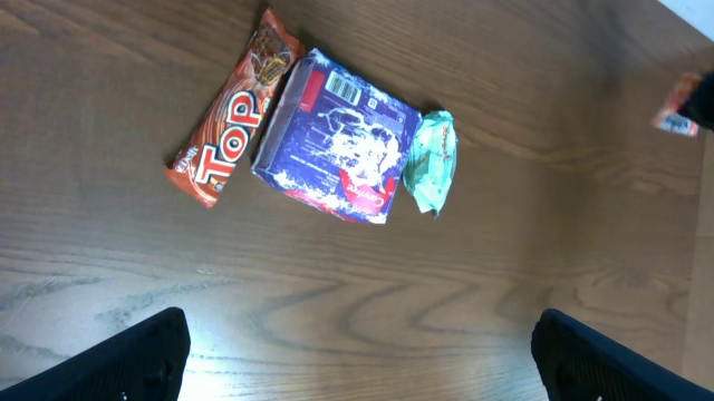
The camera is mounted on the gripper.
Quick one: point (x=626, y=155) nearer the lens than point (x=97, y=165)?
No.
Can you measure point (x=243, y=60) to point (x=626, y=155)? I need it in centimetres. Number only.
64.7
For this image, determine the depth of point (x=515, y=120). I need it in centimetres. Number only.
49.9
How do point (x=522, y=378) and point (x=243, y=60) compare, which is closer to the camera?
point (x=243, y=60)
what is distance between point (x=97, y=165) and point (x=292, y=80)
I need it in centimetres. Number only.
17.2
distance camera point (x=292, y=80)
I need it in centimetres. Number only.
31.7
the camera and point (x=536, y=152) less than 30 cm apart?
No.
